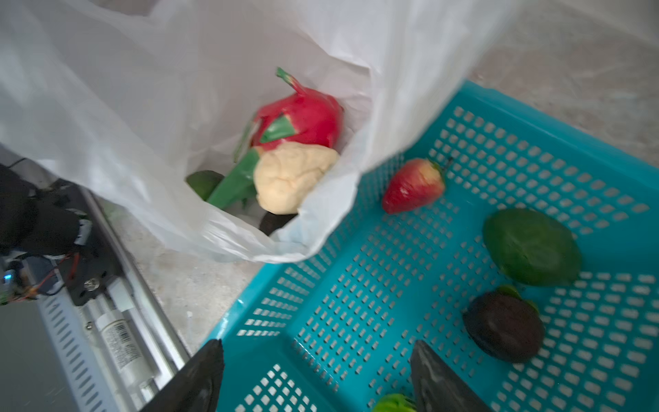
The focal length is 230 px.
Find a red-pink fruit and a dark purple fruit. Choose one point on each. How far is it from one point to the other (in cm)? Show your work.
Red-pink fruit: pixel (417, 186), depth ≈ 25.5 cm
Dark purple fruit: pixel (504, 325), depth ≈ 20.7 cm
Gap in the image plane ≈ 13.6 cm
Depth gap = 25.5 - 20.7 = 4.8 cm
Distance = √(gap in the image plane² + depth gap²) = √(13.6² + 4.8²) = 14.4 cm
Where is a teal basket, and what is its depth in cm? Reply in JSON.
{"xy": [319, 331], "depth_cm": 27.3}
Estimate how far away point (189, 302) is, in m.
0.31
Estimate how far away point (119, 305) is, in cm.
31.5
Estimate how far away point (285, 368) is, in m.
0.25
